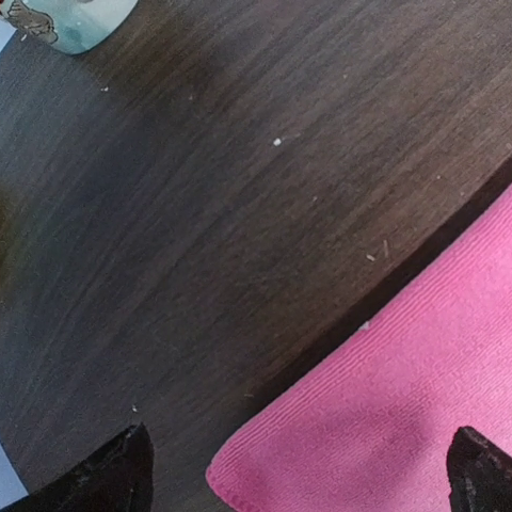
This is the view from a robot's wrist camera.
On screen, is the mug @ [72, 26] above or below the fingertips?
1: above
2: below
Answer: 1
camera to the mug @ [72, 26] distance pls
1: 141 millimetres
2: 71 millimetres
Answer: 1
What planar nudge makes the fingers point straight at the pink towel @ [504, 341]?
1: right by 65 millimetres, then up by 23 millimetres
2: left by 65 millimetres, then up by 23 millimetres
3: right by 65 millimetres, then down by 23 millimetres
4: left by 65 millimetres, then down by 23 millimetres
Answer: 1
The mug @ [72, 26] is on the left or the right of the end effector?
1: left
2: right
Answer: 1
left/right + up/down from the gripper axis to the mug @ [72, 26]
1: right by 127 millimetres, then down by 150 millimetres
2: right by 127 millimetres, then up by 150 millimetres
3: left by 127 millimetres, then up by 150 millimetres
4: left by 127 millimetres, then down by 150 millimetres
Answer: 3
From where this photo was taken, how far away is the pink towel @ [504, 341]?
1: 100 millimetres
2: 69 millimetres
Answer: 1
